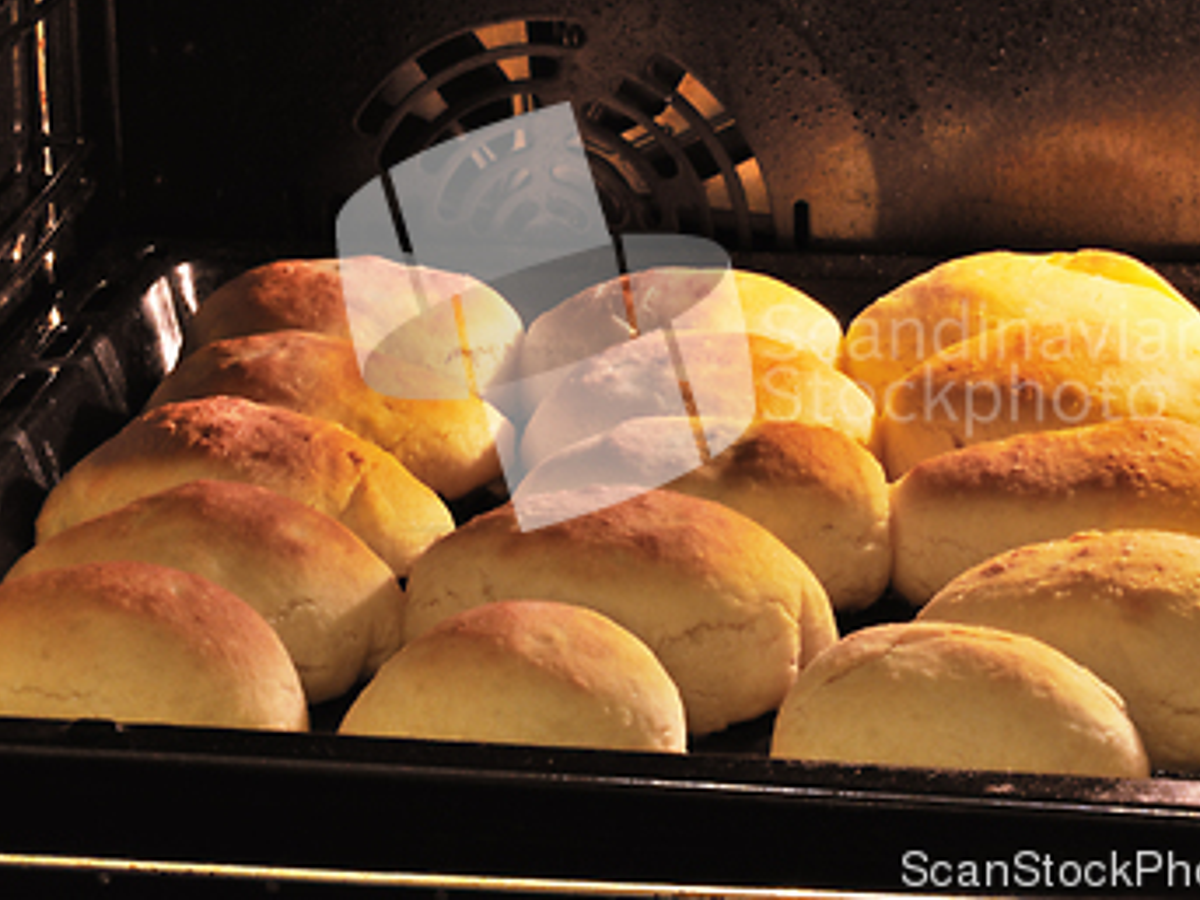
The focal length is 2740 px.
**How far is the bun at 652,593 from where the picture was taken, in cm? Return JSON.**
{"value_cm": 66}

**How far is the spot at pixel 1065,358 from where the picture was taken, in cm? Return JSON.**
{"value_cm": 75}

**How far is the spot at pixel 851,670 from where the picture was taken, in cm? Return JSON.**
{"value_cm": 62}

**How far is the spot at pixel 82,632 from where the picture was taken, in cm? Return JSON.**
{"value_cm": 63}

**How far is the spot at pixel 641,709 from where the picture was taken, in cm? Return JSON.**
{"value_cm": 62}

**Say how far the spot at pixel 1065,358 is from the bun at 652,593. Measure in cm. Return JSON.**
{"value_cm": 15}

